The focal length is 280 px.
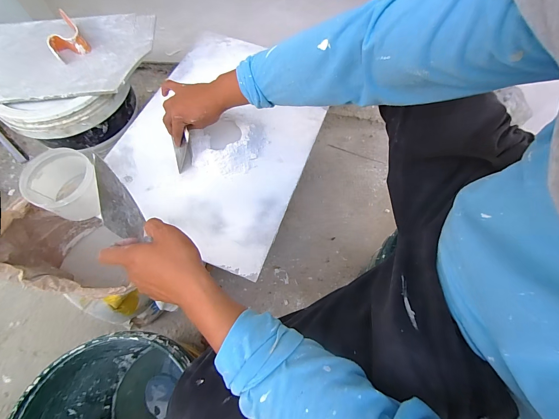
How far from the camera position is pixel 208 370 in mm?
315

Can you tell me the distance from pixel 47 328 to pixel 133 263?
0.740m

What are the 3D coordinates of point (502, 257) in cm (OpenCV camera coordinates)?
(18.7, 4.1, 23.2)

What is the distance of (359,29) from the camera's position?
31.6 centimetres

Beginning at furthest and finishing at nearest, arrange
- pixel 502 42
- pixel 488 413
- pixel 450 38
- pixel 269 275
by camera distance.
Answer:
pixel 269 275 → pixel 488 413 → pixel 450 38 → pixel 502 42

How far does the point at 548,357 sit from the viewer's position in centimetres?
17.9

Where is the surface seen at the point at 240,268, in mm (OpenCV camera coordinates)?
(-73, 110, 514)

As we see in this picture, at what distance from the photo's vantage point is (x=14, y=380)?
29.18 inches

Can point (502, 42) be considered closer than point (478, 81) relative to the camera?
Yes

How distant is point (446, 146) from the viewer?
44.9cm

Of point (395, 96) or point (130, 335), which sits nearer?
point (395, 96)

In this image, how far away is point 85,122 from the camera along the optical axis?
63.7cm

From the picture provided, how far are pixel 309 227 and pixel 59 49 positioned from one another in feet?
2.631

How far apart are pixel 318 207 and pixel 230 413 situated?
27.96 inches

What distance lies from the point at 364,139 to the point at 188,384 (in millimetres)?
978

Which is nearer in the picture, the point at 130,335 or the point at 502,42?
the point at 502,42

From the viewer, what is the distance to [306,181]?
0.970m

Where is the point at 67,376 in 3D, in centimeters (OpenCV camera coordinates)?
(-39.8, 31.3, 51.5)

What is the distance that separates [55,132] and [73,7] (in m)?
0.922

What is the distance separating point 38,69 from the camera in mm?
638

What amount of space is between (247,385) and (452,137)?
47.1 cm

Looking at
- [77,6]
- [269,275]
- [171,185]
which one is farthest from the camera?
[77,6]

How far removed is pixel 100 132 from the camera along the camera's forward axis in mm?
689
